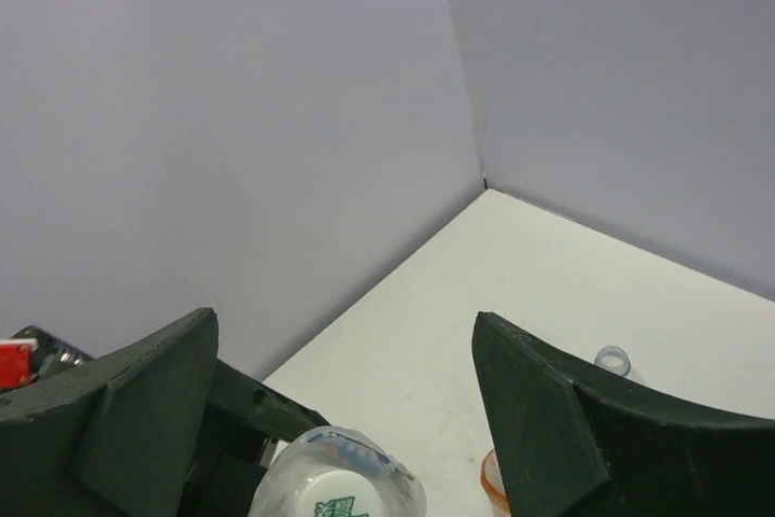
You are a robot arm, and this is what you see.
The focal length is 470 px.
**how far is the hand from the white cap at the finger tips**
approx 74 millimeters

